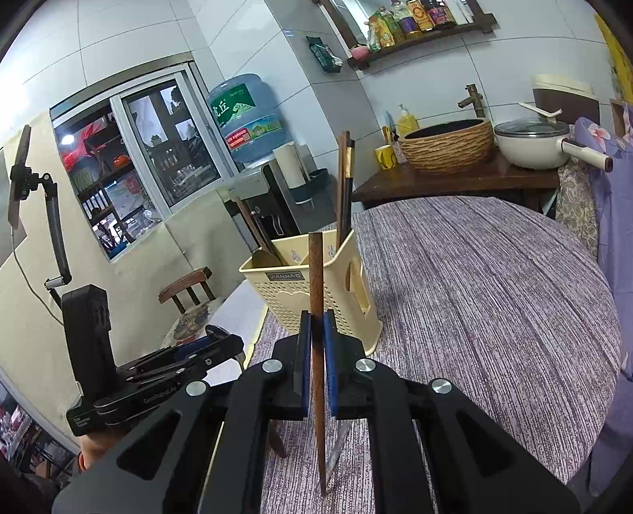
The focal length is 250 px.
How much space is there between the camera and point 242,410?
5.8cm

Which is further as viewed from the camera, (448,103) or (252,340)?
(448,103)

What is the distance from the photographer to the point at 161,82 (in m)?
0.805

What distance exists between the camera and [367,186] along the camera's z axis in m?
0.956

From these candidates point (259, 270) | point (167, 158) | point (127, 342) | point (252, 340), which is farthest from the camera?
point (167, 158)

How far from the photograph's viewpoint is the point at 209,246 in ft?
3.508

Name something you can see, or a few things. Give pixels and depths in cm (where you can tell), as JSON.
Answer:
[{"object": "brown wooden chopstick", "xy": [316, 300]}, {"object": "purple striped cloth", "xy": [476, 296], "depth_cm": 29.4}, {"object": "pot", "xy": [532, 143]}]

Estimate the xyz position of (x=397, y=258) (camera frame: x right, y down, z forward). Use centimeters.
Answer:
(15.5, 0.4, 45.7)

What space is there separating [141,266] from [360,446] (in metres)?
1.021

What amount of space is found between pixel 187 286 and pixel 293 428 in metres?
0.796

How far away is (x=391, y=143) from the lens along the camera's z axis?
1041mm

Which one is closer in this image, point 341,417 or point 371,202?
point 341,417

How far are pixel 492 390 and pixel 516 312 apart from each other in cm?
11.6

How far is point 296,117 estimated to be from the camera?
3.121 feet

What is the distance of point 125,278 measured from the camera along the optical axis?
79.1 cm

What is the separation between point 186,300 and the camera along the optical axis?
0.934 meters

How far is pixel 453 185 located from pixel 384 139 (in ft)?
2.101

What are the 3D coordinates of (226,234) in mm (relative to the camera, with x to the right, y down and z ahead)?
(-431, -106, 1128)
